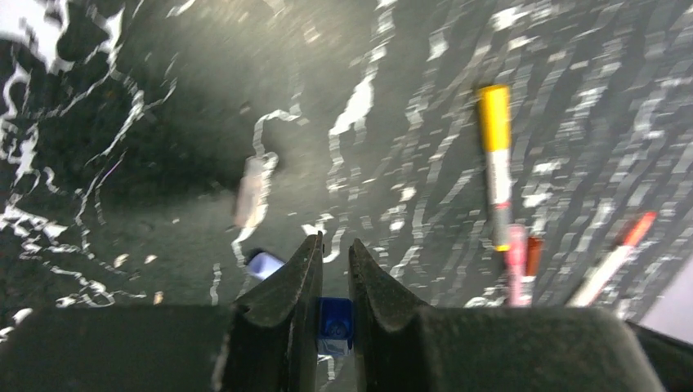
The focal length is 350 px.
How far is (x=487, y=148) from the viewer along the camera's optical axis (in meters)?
0.225

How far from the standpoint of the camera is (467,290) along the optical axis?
30.1cm

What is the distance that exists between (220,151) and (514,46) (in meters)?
0.172

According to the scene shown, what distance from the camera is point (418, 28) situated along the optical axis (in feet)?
0.551

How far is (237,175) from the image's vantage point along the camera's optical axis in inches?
6.36

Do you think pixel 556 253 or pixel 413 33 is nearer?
pixel 413 33

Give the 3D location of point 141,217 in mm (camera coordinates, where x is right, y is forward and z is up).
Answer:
(-85, 151, -8)

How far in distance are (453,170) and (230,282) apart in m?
0.149

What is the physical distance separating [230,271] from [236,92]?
3.61 inches

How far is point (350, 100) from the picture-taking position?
17.0 cm

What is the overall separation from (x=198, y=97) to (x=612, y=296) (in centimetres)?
59.0

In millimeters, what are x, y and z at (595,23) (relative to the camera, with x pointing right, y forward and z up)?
(161, 220, 111)

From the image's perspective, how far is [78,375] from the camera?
0.030m

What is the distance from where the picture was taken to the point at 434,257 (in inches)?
10.16

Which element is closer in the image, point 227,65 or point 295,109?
point 227,65

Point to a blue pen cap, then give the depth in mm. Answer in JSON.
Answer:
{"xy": [335, 317], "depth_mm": 121}

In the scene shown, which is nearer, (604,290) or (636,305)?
(604,290)

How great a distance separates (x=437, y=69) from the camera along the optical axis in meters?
0.183
